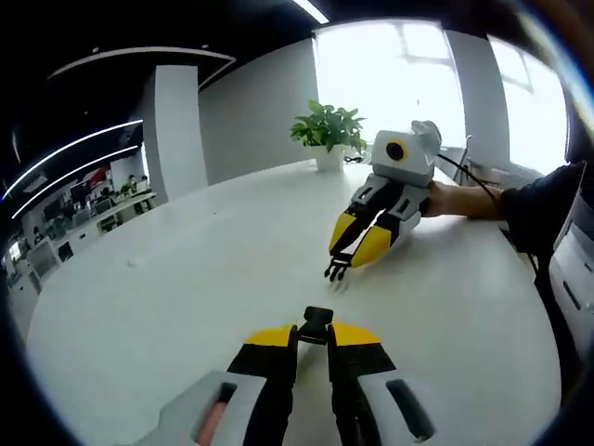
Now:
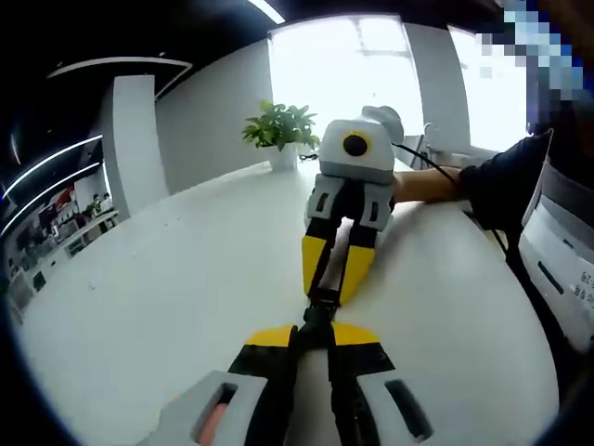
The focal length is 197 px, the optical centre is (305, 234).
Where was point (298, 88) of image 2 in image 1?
[343, 90]
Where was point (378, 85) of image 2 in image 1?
[422, 92]
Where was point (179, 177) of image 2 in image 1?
[221, 168]
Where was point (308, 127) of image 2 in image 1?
[356, 131]
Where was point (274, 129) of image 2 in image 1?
[323, 129]
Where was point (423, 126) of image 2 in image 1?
[465, 138]
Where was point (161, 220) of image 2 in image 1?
[208, 207]
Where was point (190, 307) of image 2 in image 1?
[250, 292]
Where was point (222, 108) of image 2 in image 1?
[267, 103]
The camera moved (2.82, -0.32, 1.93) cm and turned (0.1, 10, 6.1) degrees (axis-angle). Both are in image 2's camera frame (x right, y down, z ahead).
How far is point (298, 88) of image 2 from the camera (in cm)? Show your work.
Same point in image 1: (343, 90)
Lens distortion: too large to triangulate
Depth by eye ≈ 206.0 cm
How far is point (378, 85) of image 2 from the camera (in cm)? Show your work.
Same point in image 1: (422, 92)
Lens distortion: too large to triangulate
Depth by eye ≈ 181.1 cm
